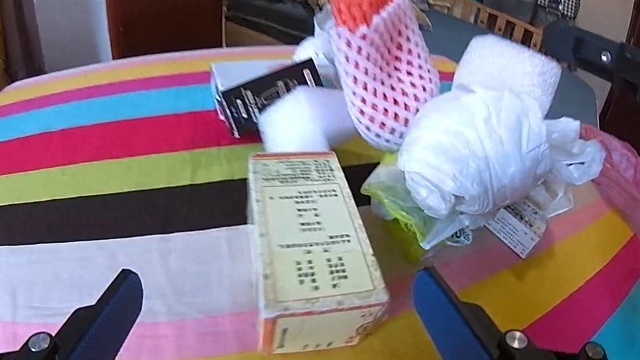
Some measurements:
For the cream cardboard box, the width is 5.0 centimetres.
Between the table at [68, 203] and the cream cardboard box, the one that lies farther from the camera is the table.
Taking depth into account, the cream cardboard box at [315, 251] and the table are 19.3 centimetres apart.
